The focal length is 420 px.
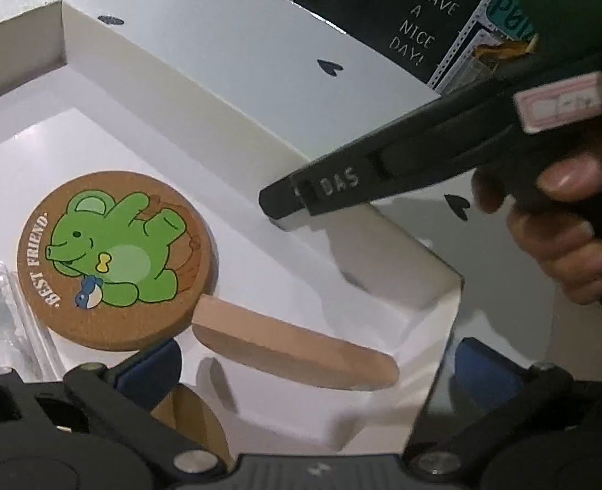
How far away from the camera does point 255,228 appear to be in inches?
9.06

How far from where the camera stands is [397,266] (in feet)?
0.686

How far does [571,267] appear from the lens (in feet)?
0.433

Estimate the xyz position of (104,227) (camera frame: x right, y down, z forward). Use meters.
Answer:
(-0.096, -0.008, 0.186)

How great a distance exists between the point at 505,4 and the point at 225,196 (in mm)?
1291

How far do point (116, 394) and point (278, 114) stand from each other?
0.252m

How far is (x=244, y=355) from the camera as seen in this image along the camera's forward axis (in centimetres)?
17.8

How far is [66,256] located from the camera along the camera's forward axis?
17.0 centimetres

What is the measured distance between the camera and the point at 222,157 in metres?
0.230

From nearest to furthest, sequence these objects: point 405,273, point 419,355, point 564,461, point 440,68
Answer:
point 564,461
point 419,355
point 405,273
point 440,68

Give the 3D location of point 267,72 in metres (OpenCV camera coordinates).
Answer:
(-0.029, -0.144, 0.325)

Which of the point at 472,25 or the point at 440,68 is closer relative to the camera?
the point at 472,25

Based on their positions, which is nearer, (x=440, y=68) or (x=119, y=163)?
(x=119, y=163)

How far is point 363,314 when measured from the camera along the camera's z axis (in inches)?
8.74

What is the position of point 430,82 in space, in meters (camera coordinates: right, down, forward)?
(0.455, -0.577, 1.337)

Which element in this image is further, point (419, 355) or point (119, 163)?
point (119, 163)

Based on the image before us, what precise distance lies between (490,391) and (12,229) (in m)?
0.220

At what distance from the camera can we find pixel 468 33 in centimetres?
115.8

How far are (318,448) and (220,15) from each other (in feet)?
1.238

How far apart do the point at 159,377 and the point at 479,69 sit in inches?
55.15

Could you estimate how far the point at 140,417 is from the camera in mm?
73

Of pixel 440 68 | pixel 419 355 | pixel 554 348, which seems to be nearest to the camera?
pixel 419 355

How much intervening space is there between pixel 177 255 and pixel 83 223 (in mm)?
51
